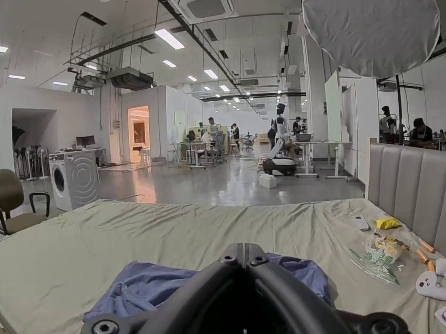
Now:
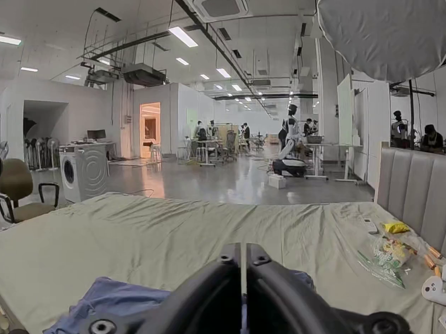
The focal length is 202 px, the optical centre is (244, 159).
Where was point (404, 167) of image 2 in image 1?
[393, 163]
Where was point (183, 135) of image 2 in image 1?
[172, 138]
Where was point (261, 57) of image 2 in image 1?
[248, 56]
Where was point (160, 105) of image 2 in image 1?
[148, 108]
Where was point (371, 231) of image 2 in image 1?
[362, 228]
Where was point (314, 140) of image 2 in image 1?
[304, 138]
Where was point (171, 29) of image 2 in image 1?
[157, 32]
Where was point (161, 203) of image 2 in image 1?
[152, 208]
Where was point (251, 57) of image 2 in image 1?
[238, 57]
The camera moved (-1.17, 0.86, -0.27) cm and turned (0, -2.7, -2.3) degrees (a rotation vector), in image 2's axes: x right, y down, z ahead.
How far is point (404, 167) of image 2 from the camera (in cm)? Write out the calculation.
Same point in image 1: (393, 163)
Lens distortion: too large to triangulate
Depth ≈ 77.3 cm
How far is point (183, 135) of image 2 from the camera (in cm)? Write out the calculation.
Same point in image 1: (172, 138)
Lens distortion: small
With the camera's turn undone = (172, 138) rotated by (0, 2.7, 2.3) degrees = (183, 136)
Shift in y = 136 - 135 = 1 px, too small to triangulate
Depth ≈ 747.4 cm
